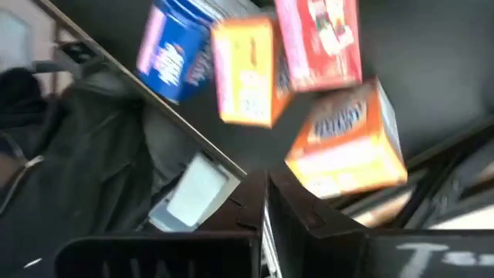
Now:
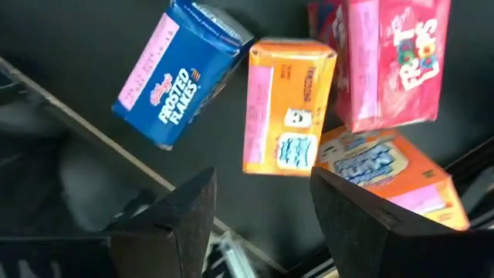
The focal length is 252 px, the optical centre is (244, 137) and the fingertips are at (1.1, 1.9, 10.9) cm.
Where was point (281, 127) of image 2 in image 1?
[240, 85]
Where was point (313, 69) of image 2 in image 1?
[254, 39]
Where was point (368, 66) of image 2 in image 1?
[294, 33]
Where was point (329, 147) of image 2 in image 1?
[322, 107]
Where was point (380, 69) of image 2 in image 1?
[304, 36]
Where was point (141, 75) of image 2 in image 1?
[149, 49]
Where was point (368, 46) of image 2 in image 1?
[290, 16]
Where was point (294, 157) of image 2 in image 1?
[252, 108]
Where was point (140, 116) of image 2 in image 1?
[153, 80]
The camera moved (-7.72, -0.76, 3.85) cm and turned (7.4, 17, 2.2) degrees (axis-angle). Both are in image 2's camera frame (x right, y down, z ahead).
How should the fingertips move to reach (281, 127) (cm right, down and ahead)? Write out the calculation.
Same point in image 1: (240, 85)
Lens distortion: small
With the camera's turn undone = (240, 85) rotated by (-7.4, -17, -2.2) degrees = (162, 118)
Shift in x = 162 - 281 = -119 px
Pixels from centre = 162 - 244 = -82 px
Depth = (focal length × move right - pixels from centre × move ahead) / shift = (252 × (-7.72) - (-82) × 3.85) / (-119) = (-1945.44 - (-315.7)) / (-119) = -1629.74 / (-119) = 13.7 cm
Right of the camera = (x - centre x) × depth / focal length = (281 - 244) × 13.7 / 252 = 2.0 cm
Down from the camera = (y - centre y) × depth / focal length = (127 - 137) × 13.7 / 252 = -0.5 cm
Offset = (right, down, depth) - fingertips = (2.0, -0.5, 13.7) - (1.1, 1.9, 10.9) = (0.9, -2.4, 2.8) cm
Between the fingers? no
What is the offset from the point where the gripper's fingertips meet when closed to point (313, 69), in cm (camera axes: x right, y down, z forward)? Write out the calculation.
Same point in image 1: (254, 39)
Lens distortion: small
With the camera's turn undone = (254, 39) rotated by (-7.4, -17, -2.2) degrees = (176, 74)
Shift in x = 176 - 313 = -137 px
Pixels from centre = 176 - 244 = -68 px
Depth = (focal length × move right - pixels from centre × move ahead) / shift = (252 × (-7.72) - (-68) × 3.85) / (-137) = (-1945.44 - (-261.8)) / (-137) = -1683.64 / (-137) = 12.3 cm
Right of the camera = (x - centre x) × depth / focal length = (313 - 244) × 12.3 / 252 = 3.4 cm
Down from the camera = (y - centre y) × depth / focal length = (69 - 137) × 12.3 / 252 = -3.3 cm
Offset = (right, down, depth) - fingertips = (3.4, -3.3, 12.3) - (1.1, 1.9, 10.9) = (2.3, -5.2, 1.4) cm
Between the fingers? no
